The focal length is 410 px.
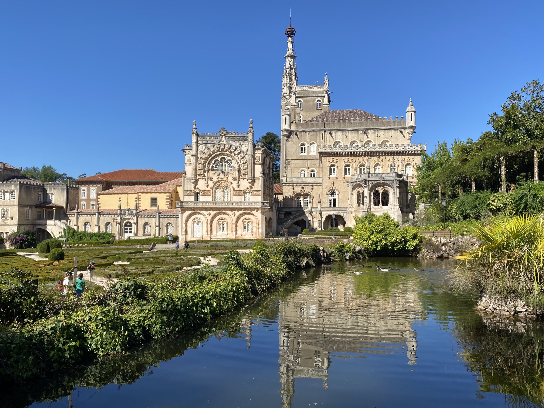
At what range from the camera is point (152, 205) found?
56625 mm

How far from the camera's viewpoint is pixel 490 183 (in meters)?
41.7

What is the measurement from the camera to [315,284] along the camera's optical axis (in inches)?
926

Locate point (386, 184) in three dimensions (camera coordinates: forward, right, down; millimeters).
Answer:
(53125, 14776, -2460)

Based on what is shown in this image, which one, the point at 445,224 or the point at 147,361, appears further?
the point at 445,224

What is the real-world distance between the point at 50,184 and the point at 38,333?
53.6m

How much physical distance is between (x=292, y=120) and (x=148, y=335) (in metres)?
58.6

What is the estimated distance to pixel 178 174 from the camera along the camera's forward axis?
6588 cm

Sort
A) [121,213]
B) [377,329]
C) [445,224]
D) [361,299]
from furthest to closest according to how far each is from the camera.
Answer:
1. [121,213]
2. [445,224]
3. [361,299]
4. [377,329]

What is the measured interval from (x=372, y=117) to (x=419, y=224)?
24.5 metres

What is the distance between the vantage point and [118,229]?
5334 centimetres

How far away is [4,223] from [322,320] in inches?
2033

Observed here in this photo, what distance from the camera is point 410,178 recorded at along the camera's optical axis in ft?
191

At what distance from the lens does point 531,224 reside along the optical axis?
1427 cm

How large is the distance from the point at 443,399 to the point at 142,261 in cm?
2374

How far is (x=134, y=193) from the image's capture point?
5694 cm

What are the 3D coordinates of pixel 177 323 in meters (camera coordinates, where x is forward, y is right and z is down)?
(13.85, -3.17, 4.02)

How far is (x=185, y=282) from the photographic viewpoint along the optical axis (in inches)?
656

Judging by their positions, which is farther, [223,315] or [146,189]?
[146,189]

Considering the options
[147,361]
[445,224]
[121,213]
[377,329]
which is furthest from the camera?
[121,213]

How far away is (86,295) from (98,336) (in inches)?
87.9

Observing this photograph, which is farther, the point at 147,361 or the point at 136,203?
the point at 136,203

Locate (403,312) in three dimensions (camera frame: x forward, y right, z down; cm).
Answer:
(1686, 540, 445)
